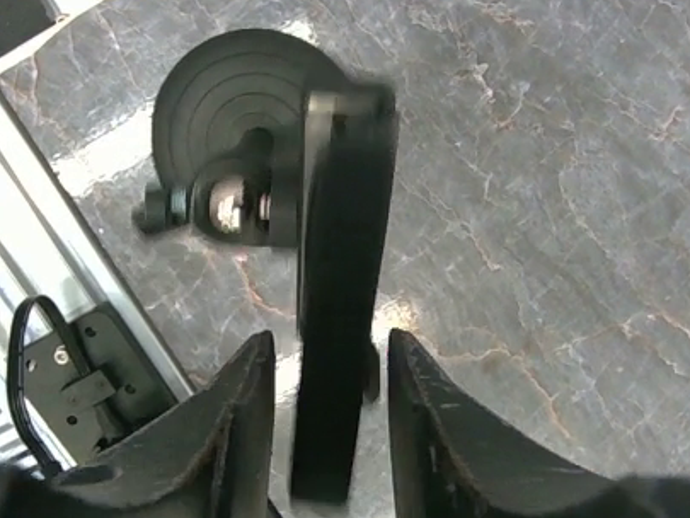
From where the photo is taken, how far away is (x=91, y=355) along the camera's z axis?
0.378 metres

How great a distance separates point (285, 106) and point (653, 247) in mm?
227

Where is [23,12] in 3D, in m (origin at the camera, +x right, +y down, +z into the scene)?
(-0.169, -0.130, 0.348)

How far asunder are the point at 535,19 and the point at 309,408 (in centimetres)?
29.9

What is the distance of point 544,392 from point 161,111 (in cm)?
27.4

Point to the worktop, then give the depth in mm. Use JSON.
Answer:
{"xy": [603, 161], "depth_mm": 372}

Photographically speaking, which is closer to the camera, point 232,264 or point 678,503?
point 678,503

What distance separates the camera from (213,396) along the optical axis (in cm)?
10.5

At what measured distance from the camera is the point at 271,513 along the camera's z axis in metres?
0.417

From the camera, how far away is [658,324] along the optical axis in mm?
399

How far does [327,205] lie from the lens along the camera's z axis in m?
0.123

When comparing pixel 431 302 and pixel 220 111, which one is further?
pixel 431 302

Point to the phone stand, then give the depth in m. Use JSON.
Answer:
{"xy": [234, 101], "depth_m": 0.331}

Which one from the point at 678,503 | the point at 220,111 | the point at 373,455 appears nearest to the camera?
the point at 678,503

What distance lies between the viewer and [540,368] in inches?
15.84

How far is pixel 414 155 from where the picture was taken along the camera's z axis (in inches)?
14.41

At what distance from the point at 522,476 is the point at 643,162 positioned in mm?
343

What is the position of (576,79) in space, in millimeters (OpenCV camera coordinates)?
(125, -97, 360)

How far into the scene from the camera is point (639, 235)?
38.4 centimetres
